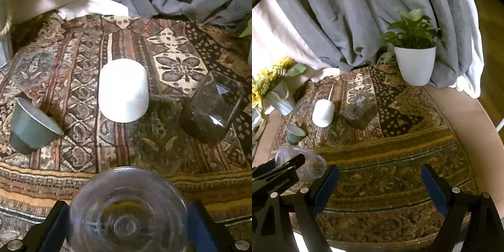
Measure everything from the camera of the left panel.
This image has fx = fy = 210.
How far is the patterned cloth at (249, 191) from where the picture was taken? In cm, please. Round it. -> The range from the camera to the patterned cloth at (249, 191) is 23 cm.
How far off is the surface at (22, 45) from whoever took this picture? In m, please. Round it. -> The surface at (22, 45) appears at a camera distance of 0.43 m.
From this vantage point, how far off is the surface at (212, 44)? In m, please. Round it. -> In this image, the depth of the surface at (212, 44) is roughly 0.43 m.
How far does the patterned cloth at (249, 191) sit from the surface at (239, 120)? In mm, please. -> From the surface at (239, 120) to the patterned cloth at (249, 191) it is 121 mm.
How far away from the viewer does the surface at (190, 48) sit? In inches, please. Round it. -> From where the picture was taken, the surface at (190, 48) is about 17 in away.
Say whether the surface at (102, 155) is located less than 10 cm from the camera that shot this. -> No
